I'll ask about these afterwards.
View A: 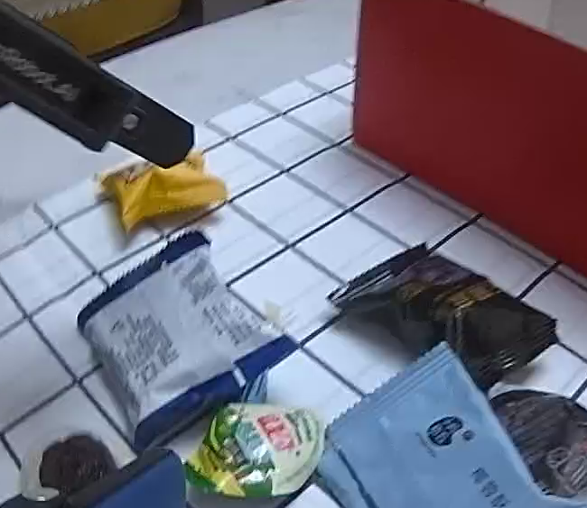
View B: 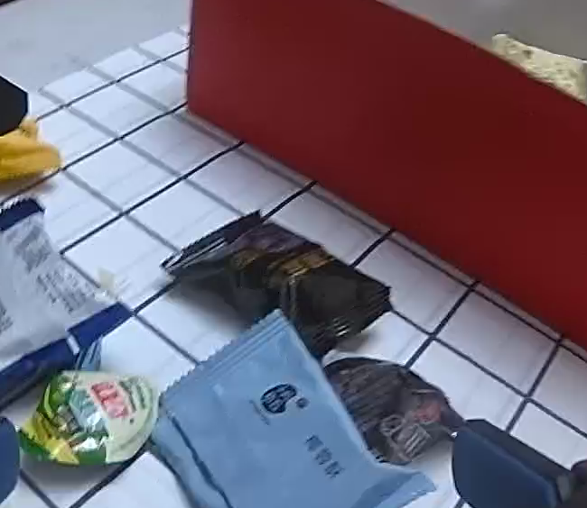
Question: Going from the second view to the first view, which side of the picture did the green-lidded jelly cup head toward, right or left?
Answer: right

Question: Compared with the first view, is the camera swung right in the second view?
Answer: yes

